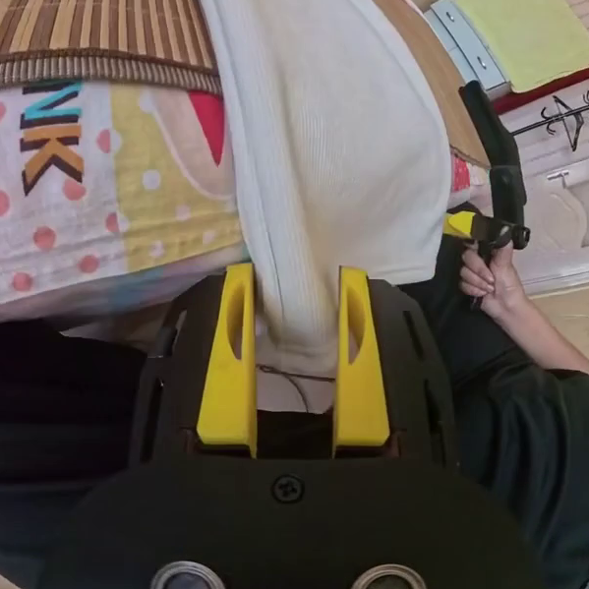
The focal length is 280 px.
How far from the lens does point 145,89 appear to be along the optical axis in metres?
0.09

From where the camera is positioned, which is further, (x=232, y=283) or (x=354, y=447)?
(x=232, y=283)

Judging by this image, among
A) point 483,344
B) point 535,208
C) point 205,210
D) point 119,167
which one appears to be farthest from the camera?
point 535,208

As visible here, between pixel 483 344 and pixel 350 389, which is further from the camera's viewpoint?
pixel 483 344

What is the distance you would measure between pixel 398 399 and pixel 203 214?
0.375ft

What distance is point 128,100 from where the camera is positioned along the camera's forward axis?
0.271 ft

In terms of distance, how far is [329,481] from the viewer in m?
0.05

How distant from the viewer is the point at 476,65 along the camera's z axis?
51.16 inches

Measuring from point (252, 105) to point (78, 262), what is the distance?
0.327 feet

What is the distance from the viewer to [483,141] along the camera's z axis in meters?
0.68

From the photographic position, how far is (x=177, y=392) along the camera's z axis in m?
0.07

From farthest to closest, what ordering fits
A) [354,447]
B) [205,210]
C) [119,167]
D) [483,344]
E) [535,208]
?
[535,208] → [483,344] → [205,210] → [119,167] → [354,447]

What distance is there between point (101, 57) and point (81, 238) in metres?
0.07

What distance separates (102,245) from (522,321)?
1.691ft

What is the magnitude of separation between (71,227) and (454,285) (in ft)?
1.72

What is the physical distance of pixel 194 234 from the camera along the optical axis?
0.13m

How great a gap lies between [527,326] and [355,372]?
445 millimetres

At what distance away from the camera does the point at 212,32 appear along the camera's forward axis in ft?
0.31

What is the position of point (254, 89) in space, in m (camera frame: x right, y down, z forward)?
(-0.018, -0.090, 0.102)

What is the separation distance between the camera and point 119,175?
0.09 m

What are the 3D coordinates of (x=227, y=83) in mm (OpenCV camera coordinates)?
(-31, -95, 101)

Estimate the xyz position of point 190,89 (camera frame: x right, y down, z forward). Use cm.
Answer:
(-4.9, -9.3, 10.1)

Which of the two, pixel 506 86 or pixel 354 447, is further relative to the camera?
pixel 506 86
